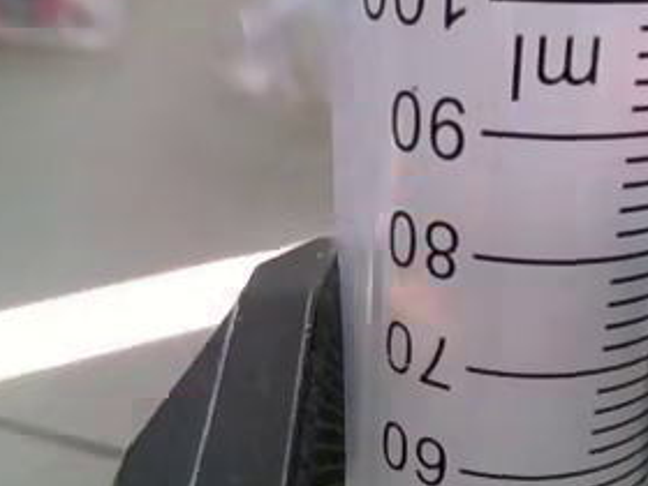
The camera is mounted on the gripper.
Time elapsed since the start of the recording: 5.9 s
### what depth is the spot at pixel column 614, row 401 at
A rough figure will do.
From where the picture was taken, the spot at pixel column 614, row 401 is about 8 cm away.

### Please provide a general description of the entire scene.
A translucent object printed with a black measuring scale in millilitres fills the right side of the view, with its numbers appearing upside down. A dark, angular gripper finger rests beside it. The background is a blurred, greyish surface crossed by a bright white band.

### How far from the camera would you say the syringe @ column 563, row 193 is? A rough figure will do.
Measured from the camera, the syringe @ column 563, row 193 is 7 cm away.

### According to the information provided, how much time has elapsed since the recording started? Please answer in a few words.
5.9 seconds

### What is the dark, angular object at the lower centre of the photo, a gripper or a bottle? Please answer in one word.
Gripper

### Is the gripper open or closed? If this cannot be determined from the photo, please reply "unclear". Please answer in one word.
Unclear

